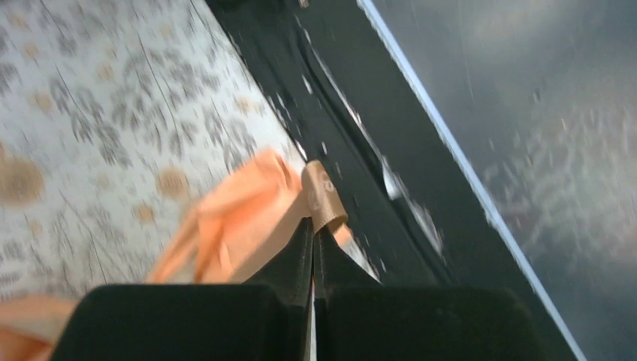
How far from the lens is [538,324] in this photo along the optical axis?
1.004 ft

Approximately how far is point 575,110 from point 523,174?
0.077 m

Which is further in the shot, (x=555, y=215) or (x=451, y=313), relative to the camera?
(x=555, y=215)

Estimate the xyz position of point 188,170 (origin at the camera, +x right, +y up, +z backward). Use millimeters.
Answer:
(-121, 13, -298)

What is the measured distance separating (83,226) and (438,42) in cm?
37.1

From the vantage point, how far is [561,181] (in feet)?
0.995

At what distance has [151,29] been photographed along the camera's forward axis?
0.295m

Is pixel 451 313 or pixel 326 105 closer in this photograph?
pixel 451 313

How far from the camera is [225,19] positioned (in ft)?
0.968

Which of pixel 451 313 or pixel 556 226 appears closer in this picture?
pixel 451 313

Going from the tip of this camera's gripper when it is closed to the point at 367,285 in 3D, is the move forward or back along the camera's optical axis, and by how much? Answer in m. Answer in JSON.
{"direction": "back", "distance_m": 0.073}

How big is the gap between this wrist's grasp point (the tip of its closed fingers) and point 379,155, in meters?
0.167

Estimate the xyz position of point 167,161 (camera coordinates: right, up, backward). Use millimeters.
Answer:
(-142, 21, -298)

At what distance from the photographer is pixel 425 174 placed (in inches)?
11.83

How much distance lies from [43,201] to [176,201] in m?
0.123

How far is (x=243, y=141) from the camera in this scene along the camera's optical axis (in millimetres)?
299

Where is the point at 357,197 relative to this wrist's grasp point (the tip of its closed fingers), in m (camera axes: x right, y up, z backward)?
(0.037, 0.006, -0.153)

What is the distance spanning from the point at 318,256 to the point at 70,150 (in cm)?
30.7

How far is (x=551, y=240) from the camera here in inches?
12.00

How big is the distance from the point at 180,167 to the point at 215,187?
3.8 centimetres

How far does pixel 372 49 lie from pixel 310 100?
7.4 centimetres

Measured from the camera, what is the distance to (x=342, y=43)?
0.296 meters

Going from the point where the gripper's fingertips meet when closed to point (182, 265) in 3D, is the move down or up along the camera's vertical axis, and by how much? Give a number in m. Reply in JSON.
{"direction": "down", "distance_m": 0.047}

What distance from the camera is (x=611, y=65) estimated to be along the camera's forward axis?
302mm

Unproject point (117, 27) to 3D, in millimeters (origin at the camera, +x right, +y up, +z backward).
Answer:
(-187, 144, -294)
